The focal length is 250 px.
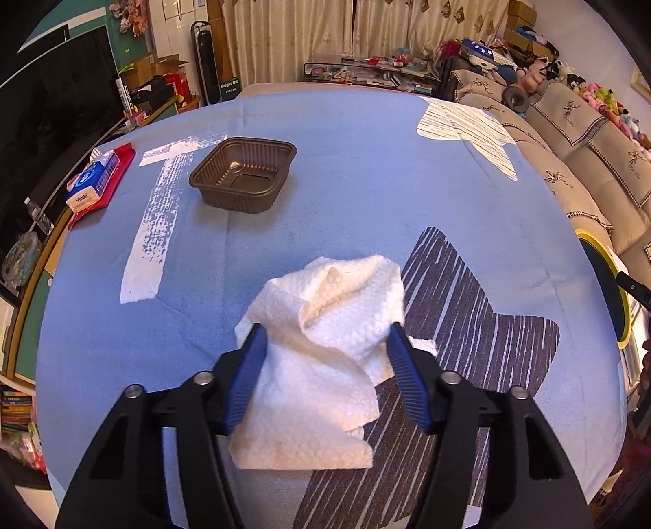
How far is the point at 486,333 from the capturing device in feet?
0.438

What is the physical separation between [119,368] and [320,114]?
306mm

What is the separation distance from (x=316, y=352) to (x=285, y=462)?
0.051 metres

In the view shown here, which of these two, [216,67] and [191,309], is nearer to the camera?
[191,309]

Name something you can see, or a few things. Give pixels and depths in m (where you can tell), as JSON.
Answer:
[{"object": "tissue pack", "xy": [91, 182]}, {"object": "blue tablecloth", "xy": [346, 182], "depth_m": 0.197}, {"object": "crumpled white paper towel", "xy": [325, 324], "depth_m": 0.110}, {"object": "brown plastic tray", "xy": [243, 175], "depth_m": 0.194}]

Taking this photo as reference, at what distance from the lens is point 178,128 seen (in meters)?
0.242

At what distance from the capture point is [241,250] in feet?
0.525

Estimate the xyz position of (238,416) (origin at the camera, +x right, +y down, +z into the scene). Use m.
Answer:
(-0.028, 0.049, 0.068)

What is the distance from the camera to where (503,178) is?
0.223 m

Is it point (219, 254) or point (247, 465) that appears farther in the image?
point (219, 254)

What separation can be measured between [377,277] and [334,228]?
0.054 metres

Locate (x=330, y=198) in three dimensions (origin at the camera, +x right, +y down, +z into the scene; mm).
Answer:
(5, -53, 186)

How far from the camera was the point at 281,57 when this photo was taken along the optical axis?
1.780 meters

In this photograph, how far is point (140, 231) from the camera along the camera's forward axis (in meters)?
0.168

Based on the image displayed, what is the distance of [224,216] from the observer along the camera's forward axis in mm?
176

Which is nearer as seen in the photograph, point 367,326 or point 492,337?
point 367,326

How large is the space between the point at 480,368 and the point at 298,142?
245 millimetres

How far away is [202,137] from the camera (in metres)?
0.236
